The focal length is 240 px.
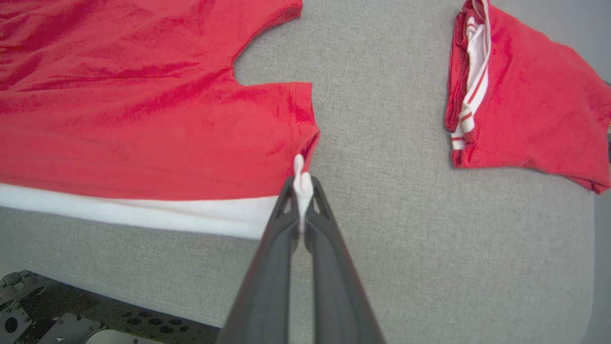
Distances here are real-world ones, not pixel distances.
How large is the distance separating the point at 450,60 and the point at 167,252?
34.6 centimetres

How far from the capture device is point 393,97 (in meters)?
0.236

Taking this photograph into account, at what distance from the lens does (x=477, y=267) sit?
0.212 metres

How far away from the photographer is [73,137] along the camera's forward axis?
19.4 cm

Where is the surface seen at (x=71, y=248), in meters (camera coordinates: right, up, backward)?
(-0.210, -0.069, -0.199)

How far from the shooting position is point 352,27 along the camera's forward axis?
25.2 cm

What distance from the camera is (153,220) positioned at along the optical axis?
19.5 centimetres

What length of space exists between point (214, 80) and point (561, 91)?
1.179ft

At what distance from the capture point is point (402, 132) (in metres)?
0.229

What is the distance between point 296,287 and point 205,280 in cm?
8.0

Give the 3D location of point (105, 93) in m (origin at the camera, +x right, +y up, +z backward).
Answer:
(-0.180, 0.071, -0.203)

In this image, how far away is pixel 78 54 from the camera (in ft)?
0.683

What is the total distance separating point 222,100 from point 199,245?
0.132 metres

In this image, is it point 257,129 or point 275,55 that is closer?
point 257,129

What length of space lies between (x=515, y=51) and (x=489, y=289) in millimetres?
242

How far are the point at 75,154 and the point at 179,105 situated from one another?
96mm

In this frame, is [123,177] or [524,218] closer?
[123,177]

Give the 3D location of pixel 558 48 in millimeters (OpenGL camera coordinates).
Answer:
(289, 141, -248)

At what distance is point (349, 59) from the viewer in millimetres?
242

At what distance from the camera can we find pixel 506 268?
0.702 ft

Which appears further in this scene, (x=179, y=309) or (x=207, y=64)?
(x=207, y=64)
